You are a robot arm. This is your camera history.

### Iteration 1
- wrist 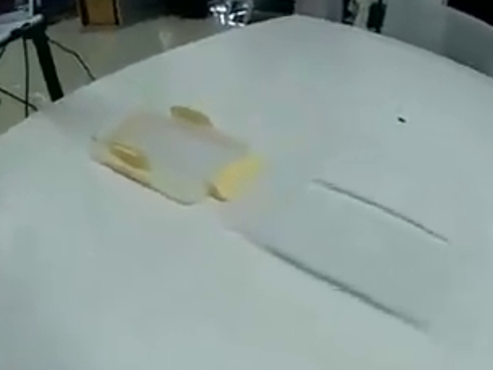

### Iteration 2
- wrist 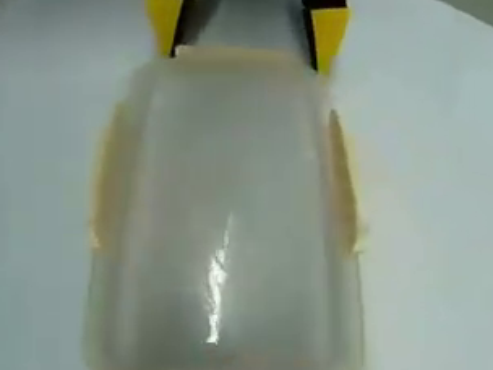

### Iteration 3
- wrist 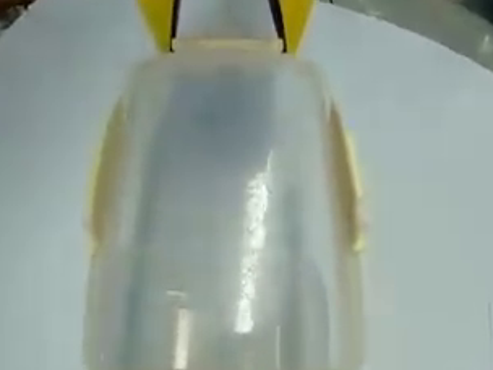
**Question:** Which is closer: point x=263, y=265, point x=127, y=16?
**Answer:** Point x=263, y=265.

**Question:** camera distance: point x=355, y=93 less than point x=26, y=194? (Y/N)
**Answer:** N.

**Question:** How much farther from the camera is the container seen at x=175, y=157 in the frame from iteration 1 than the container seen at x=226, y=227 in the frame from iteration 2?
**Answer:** 0.220 m.

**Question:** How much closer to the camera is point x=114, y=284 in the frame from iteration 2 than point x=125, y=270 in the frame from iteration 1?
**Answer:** 0.127 m.

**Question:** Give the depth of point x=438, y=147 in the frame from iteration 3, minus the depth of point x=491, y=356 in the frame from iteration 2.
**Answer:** 0.215 m.

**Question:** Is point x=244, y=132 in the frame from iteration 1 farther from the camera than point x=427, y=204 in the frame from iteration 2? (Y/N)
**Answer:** Y.

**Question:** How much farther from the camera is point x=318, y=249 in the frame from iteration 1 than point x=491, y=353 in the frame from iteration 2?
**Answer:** 0.146 m.

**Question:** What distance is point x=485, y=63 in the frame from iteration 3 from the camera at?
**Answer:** 2.435 m.

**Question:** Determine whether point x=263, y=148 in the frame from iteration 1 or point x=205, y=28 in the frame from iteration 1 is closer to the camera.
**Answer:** Point x=263, y=148 in the frame from iteration 1.

